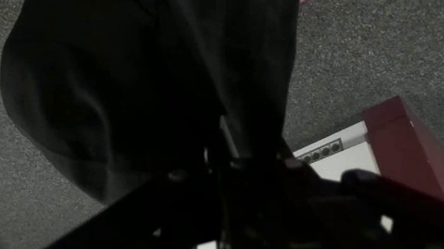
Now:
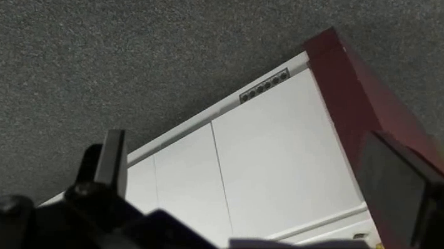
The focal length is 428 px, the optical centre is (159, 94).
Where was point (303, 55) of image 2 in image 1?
[360, 125]
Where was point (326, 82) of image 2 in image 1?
[386, 159]
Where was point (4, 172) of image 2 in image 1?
[23, 218]
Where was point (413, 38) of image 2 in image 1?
out of view
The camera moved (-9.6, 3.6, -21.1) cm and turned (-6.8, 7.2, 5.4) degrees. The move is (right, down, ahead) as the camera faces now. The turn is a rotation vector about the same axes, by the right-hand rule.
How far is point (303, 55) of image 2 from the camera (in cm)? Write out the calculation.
Match in image 1: (360, 125)
Lens distortion: small
Corrected for the turn = (360, 125) rotated by (6.8, -7.2, -5.4) degrees = (297, 58)
Shift in x = 297 - 303 = -6 px, too small to triangulate
Depth ≈ 215.7 cm
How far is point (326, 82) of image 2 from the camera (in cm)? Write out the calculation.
Match in image 1: (386, 159)
Lens distortion: small
Corrected for the turn = (386, 159) rotated by (6.8, -7.2, -5.4) degrees = (322, 88)
Shift in y = 88 - 82 = 6 px, too small to triangulate
Depth ≈ 197.4 cm
